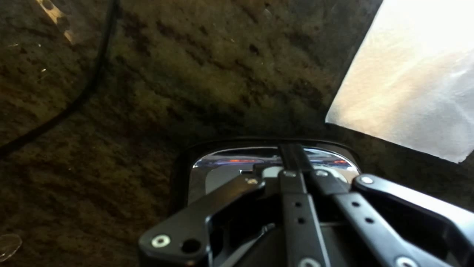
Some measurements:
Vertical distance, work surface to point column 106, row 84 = 0.0 cm
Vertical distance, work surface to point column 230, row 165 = 5.2 cm
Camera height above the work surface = 22.5 cm
